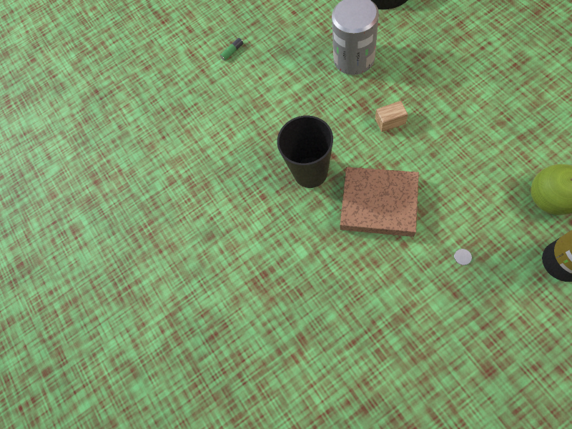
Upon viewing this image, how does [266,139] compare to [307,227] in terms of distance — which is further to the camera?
[266,139]

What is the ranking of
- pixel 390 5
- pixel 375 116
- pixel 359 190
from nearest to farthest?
pixel 359 190 → pixel 375 116 → pixel 390 5

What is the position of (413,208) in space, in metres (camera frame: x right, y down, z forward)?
(0.192, -0.009, 0.657)

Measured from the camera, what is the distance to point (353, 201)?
2.208ft

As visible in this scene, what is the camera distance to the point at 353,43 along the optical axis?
2.311 feet

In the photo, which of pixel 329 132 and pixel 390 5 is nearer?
pixel 329 132

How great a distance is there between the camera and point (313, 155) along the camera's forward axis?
72.4 centimetres

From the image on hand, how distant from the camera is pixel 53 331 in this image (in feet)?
2.261

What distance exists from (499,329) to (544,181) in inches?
8.57

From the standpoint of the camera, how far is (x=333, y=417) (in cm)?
59.5

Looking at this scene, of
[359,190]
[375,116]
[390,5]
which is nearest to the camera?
[359,190]

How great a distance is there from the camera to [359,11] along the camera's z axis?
690mm

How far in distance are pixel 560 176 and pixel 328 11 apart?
1.665ft

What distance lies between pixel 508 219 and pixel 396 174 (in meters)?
0.178

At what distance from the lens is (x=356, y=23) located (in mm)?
683

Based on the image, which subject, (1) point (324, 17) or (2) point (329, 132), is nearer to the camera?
(2) point (329, 132)

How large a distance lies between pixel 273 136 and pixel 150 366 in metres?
0.418

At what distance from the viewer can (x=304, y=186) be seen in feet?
2.335

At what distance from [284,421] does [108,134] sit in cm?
57.9

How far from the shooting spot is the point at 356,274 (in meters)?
0.658

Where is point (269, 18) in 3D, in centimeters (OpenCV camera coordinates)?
(-3.1, -38.2, 85.2)

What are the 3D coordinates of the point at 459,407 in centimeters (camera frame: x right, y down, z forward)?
(23.0, 25.7, 57.9)

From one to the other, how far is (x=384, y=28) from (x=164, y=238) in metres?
0.549
